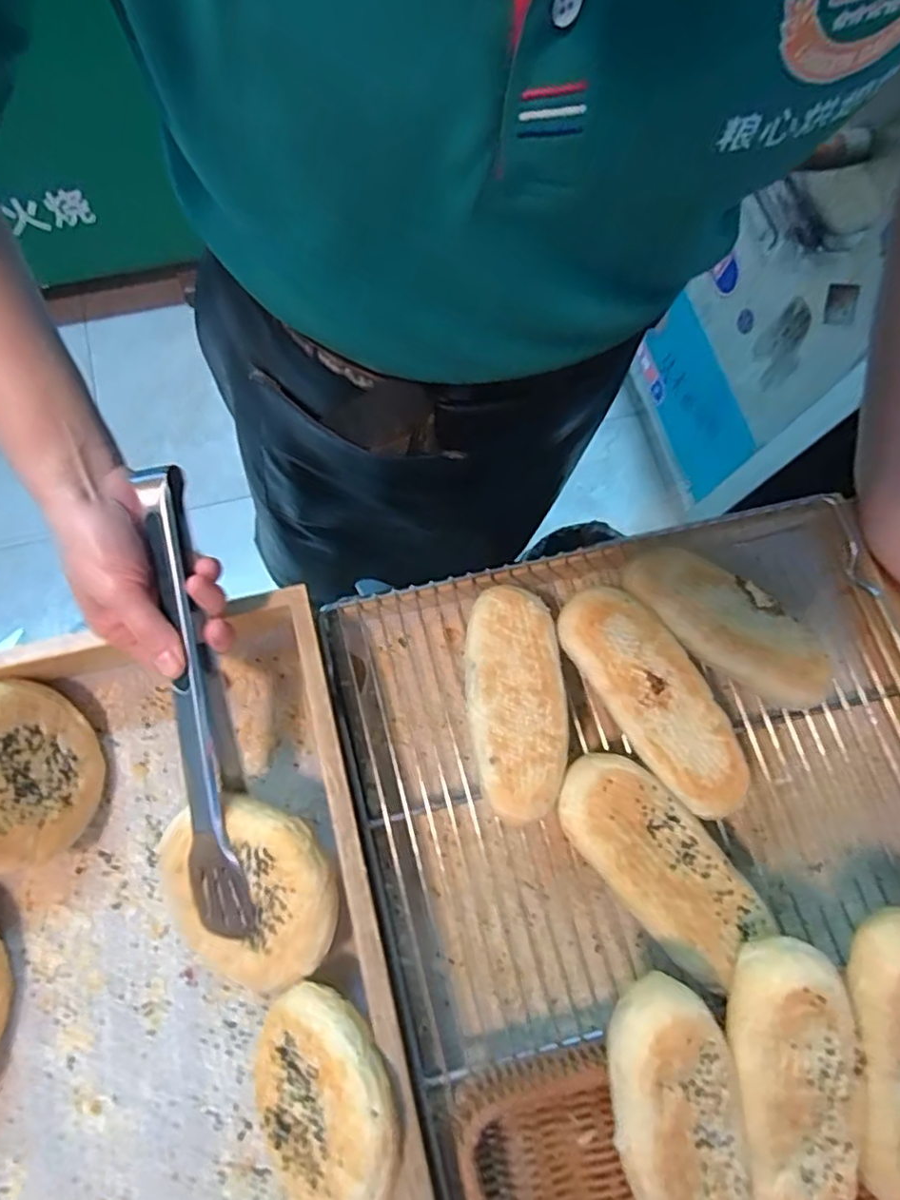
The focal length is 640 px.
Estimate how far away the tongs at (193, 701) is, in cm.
37.1
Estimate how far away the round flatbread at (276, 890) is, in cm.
38.0
